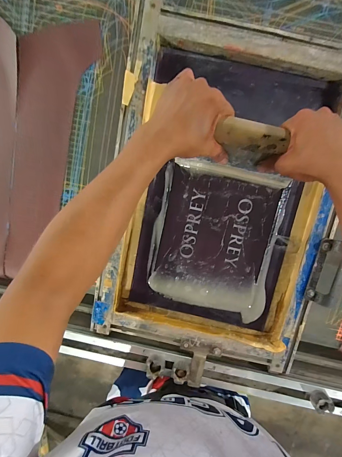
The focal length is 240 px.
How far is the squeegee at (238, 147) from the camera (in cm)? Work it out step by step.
Opposite edges: (174, 160), (290, 182)
Real size: about 18.5 cm
Apparent size = sqrt((290 - 174)^2 + (182 - 160)^2) = 118 px
Distance from the camera = focal length * real size / apparent size = 240 * 18.5 / 118 = 37.6 cm
